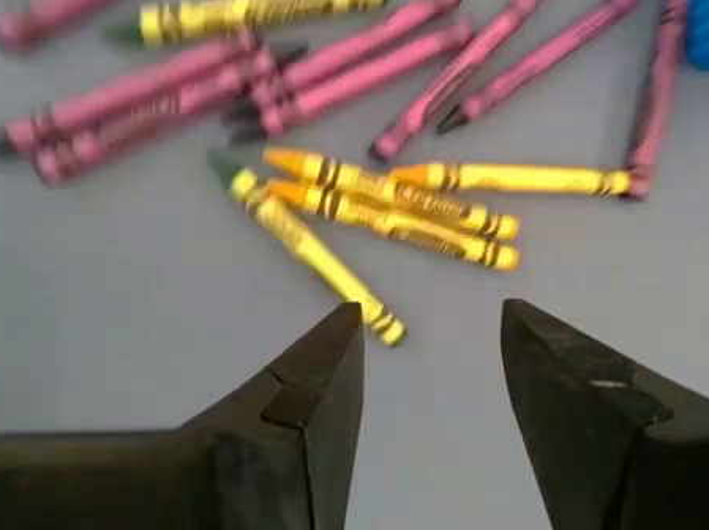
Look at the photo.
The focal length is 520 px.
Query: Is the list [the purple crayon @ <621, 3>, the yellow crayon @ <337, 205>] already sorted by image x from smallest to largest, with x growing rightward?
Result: No.
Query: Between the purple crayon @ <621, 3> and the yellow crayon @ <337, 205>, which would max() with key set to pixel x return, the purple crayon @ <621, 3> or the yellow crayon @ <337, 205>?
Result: The purple crayon.
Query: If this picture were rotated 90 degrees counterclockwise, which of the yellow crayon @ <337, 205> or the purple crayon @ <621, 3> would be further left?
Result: The purple crayon.
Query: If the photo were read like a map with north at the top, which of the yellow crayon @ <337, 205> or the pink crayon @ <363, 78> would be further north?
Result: The pink crayon.
